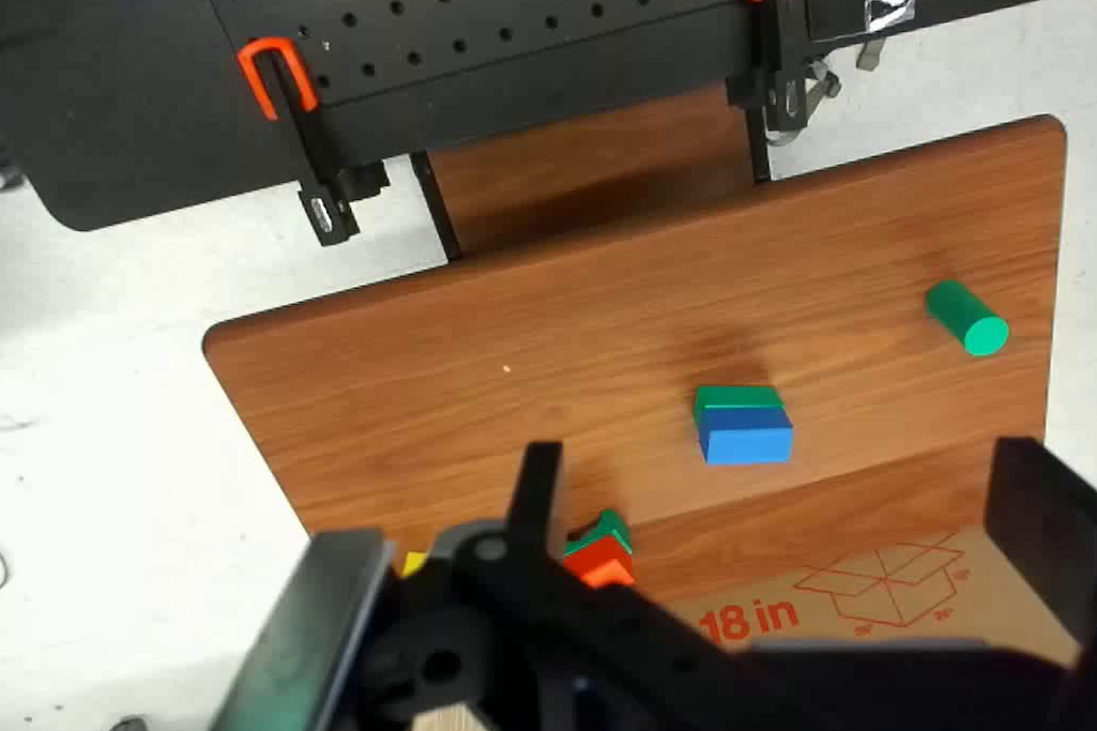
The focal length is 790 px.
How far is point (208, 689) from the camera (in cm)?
164.6
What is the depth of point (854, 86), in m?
1.133
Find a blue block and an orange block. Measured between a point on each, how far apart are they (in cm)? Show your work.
Blue block: pixel (746, 433), depth ≈ 55.5 cm
Orange block: pixel (598, 562), depth ≈ 61.6 cm
Gap in the image plane ≈ 15.1 cm
Depth gap = 61.6 − 55.5 = 6.1 cm
Straight-line distance = √(gap in the image plane² + depth gap²) = √(15.1² + 6.1²) = 16.3 cm
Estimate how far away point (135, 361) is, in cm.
127.9
